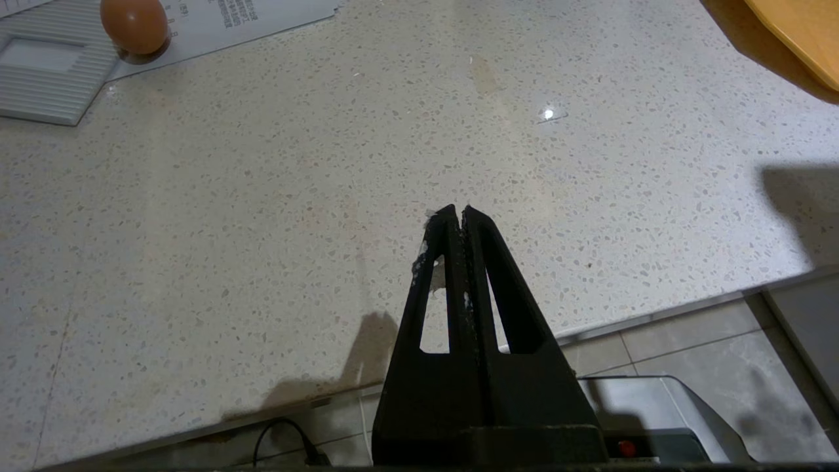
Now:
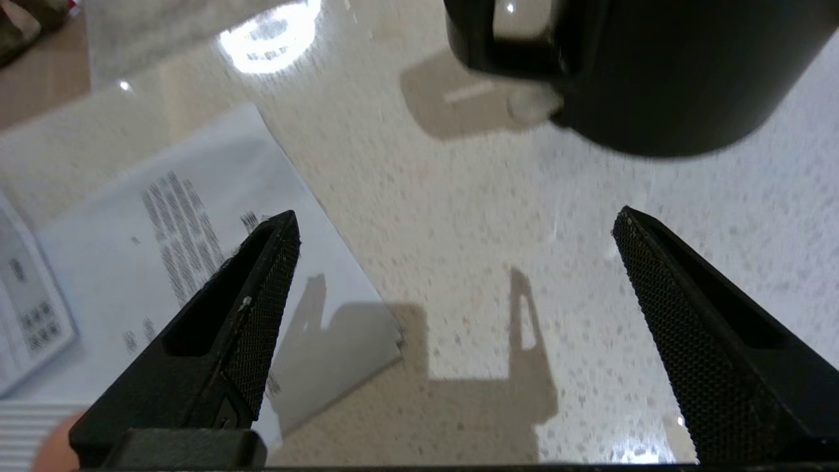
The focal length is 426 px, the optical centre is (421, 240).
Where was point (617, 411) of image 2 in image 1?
[453, 56]
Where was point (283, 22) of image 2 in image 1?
out of view
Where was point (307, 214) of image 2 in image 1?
out of view
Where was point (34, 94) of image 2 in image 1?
out of view
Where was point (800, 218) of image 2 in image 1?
out of view
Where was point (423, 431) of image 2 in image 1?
[341, 50]
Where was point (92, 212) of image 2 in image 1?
out of view
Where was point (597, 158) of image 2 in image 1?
out of view
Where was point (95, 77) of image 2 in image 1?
out of view
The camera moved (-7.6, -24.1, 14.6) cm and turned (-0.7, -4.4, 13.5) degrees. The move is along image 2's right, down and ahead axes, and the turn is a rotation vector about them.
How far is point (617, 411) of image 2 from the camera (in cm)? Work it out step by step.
Match in image 1: (453, 56)
Lens distortion: small
With the camera's turn undone = (453, 56) rotated by (0.7, 4.4, -13.5) degrees = (441, 43)
Disparity in y = 43 - 411 = -368 px
Pixels from centre = 43 - 240 = -197 px
Depth = (focal length * move down - pixels from centre * move ahead) / disparity = (426 * (-24.1) - (-197) * 14.6) / (-368) = (-10266.6 - (-2876.2)) / (-368) = -7390.4 / (-368) = 20.1 cm
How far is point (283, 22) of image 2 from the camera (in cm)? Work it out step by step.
Match in image 1: out of view, so can't triangulate
Estimated depth ~ 33.4 cm
